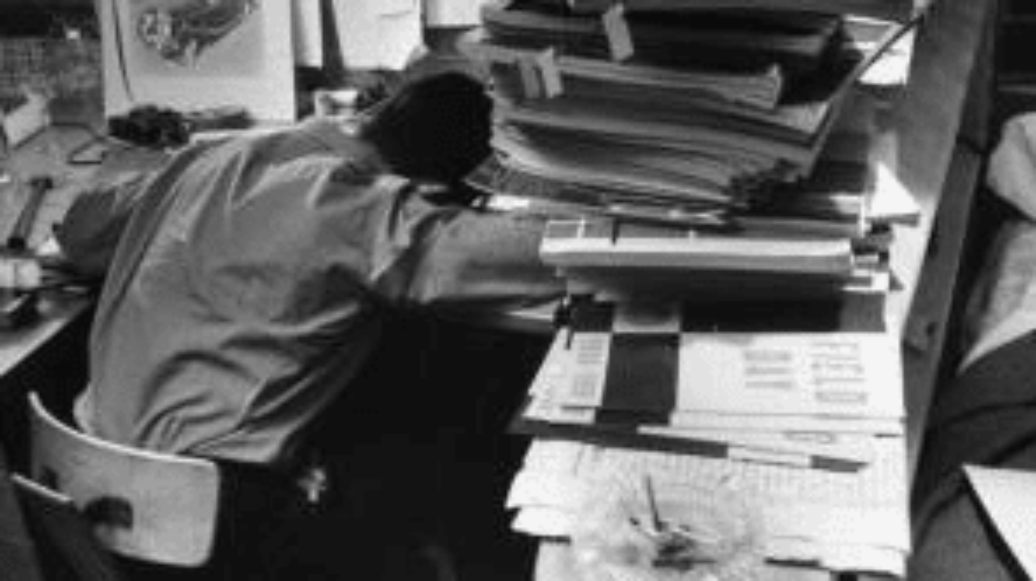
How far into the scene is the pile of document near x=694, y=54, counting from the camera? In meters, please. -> Roughly 1.354 meters.
